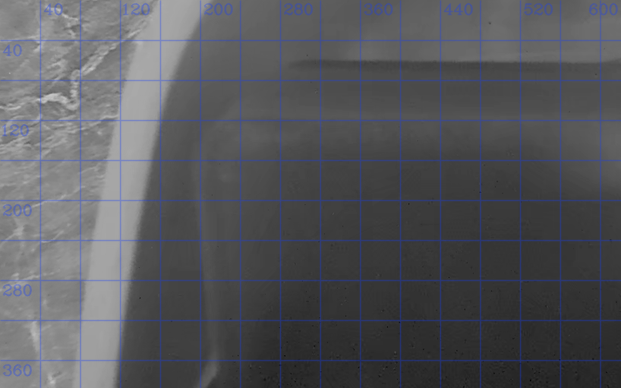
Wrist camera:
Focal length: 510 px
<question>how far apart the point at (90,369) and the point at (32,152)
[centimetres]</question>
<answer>About 10.7 cm.</answer>
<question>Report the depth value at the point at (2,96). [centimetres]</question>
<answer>About 19.6 cm.</answer>
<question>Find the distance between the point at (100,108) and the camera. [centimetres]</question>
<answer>About 18.2 cm.</answer>
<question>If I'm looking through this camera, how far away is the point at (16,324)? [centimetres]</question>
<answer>About 20.5 cm.</answer>
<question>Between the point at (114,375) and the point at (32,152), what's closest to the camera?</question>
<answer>The point at (114,375).</answer>
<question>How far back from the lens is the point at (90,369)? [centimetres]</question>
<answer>About 10.9 cm.</answer>
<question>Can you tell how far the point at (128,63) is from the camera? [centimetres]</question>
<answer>About 17.6 cm.</answer>
